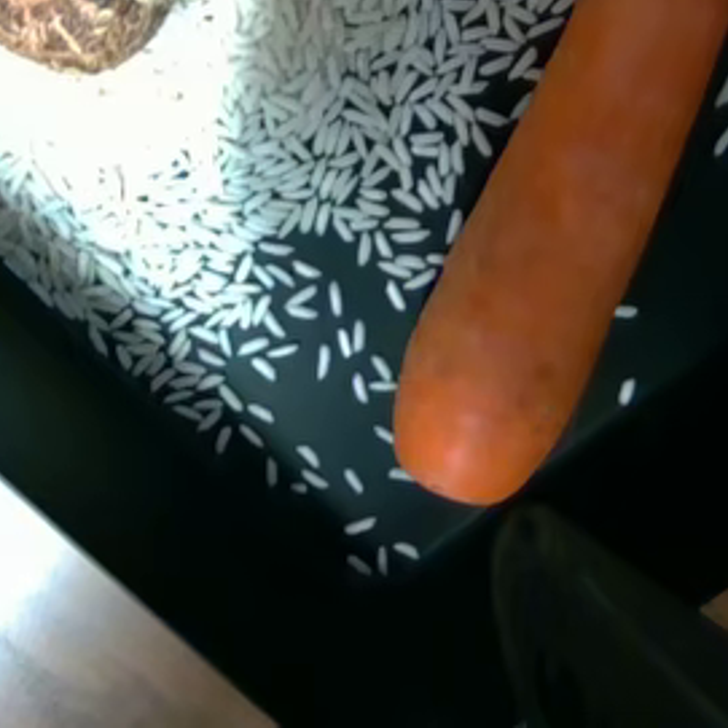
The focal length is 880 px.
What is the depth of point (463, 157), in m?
0.164
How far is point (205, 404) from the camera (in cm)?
18.0
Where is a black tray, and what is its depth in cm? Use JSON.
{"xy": [173, 527], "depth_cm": 16.3}
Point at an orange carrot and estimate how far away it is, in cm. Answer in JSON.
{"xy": [605, 138], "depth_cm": 13.9}
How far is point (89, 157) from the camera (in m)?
0.165
